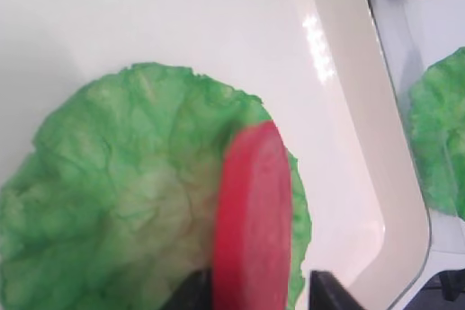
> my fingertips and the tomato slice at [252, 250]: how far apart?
approx 0.5in
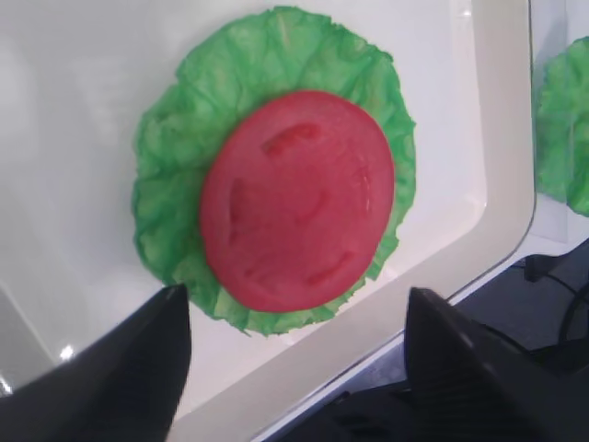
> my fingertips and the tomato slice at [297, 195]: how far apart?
approx 1.9in
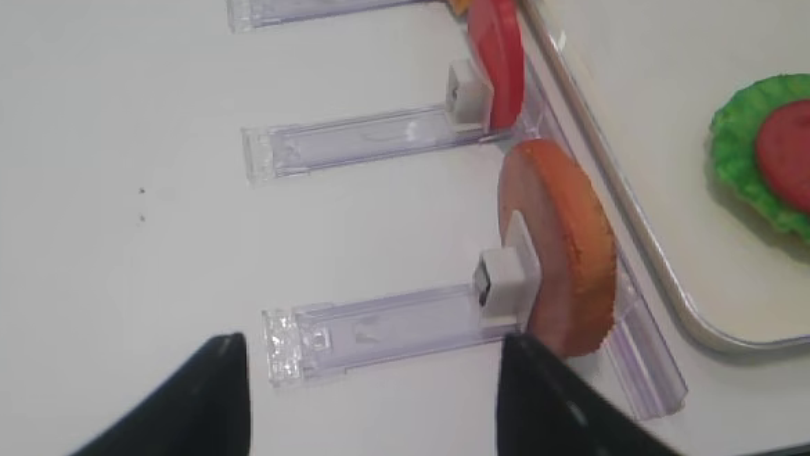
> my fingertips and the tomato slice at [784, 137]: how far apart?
approx 13.3in
